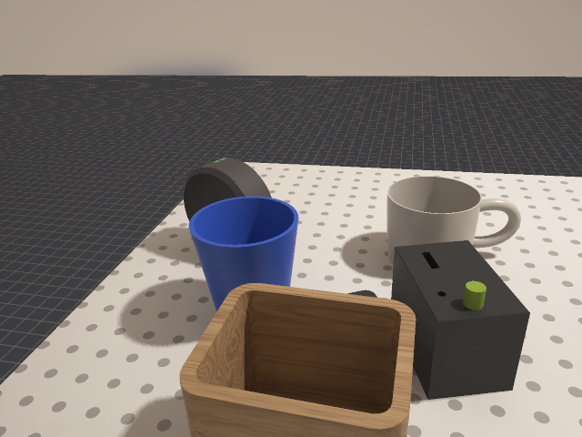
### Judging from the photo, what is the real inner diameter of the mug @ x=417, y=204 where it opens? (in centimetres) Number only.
7.3

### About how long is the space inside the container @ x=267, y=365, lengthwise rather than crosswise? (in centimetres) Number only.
8.3

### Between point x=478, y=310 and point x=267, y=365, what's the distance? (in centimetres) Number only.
12.3

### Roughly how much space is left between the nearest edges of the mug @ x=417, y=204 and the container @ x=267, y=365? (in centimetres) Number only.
14.0

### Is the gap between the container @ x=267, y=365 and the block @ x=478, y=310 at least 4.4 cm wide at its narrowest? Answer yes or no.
No

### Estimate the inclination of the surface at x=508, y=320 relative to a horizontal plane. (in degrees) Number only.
90

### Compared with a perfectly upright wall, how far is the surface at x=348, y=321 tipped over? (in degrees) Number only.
0

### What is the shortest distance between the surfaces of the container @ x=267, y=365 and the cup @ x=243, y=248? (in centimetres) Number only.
4.2

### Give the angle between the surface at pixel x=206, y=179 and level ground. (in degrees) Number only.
90

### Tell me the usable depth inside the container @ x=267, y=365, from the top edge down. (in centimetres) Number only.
7.3

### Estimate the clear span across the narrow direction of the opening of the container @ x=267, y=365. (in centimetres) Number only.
6.7

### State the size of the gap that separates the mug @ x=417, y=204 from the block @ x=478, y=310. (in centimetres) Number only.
3.5

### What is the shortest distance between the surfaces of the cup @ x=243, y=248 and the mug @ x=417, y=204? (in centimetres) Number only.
9.0

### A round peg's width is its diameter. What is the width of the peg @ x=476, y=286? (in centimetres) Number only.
1.1

